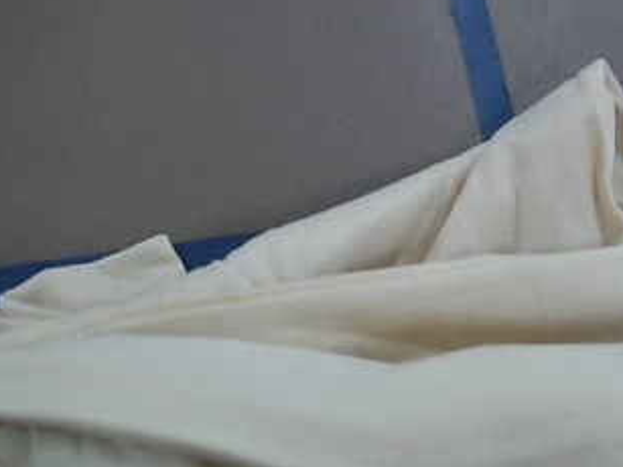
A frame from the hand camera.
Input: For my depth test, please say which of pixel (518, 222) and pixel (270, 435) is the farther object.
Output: pixel (518, 222)
